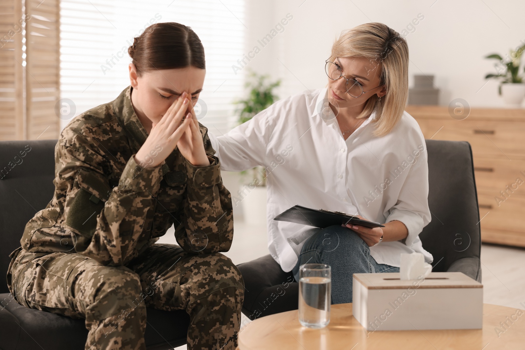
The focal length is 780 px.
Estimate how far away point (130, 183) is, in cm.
158.4
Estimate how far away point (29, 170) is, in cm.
189.1
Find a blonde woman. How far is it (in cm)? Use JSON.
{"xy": [343, 161], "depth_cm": 194.9}
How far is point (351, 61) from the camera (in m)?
1.895
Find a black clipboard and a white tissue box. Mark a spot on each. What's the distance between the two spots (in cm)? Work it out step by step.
Black clipboard: at (322, 217), depth: about 175.0 cm
White tissue box: at (417, 301), depth: about 150.4 cm
Difference in the image plane: about 22.2 cm
Depth difference = 175.0 - 150.4 = 24.6 cm
Total distance = sqrt(difference in the image plane^2 + depth difference^2) = sqrt(22.2^2 + 24.6^2) = 33.1 cm
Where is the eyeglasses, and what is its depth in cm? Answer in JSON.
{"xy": [350, 82], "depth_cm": 190.9}
